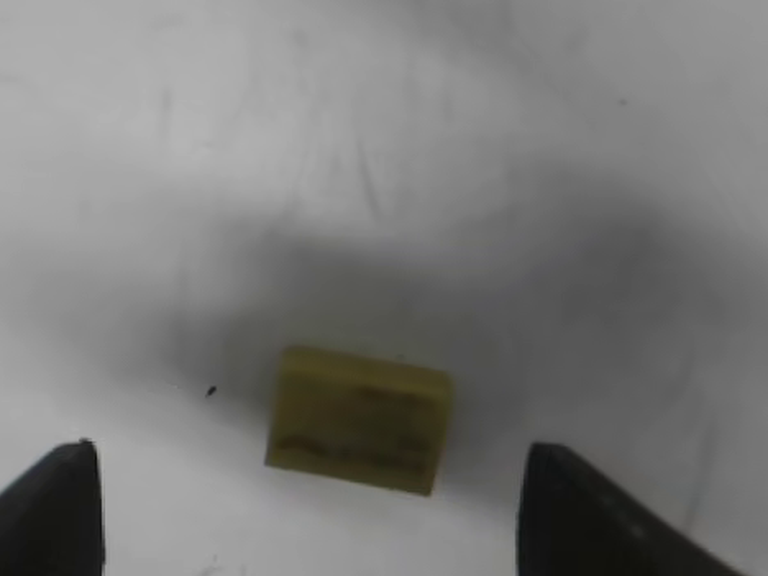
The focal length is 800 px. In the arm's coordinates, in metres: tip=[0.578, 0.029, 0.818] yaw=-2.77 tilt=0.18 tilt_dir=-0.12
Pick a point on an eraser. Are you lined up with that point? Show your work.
Eraser: at (358, 419)
Where the gripper would land: (329, 440)
Error right in the image ≈ 0.006 m
Error up in the image ≈ 0.004 m
Image right, in the arm's axes = (cos(yaw), sin(yaw)) = (cos(-2.77), sin(-2.77)) = (-0.932, -0.363)
Image up, in the arm's axes = (-sin(yaw), cos(yaw)) = (0.363, -0.932)
Move = error right × image right + error up × image up = 0.006 × (-0.932, -0.363) + 0.004 × (0.363, -0.932) = (-0.004, -0.006) m
New position = tip + move = (0.578, 0.029) + (-0.004, -0.006) = (0.574, 0.023) m
Length of the move = √((-0.004)² + (-0.006)²) = 0.007 m
Lined up (within 0.02 m)? 0.007 < 0.02, so yes
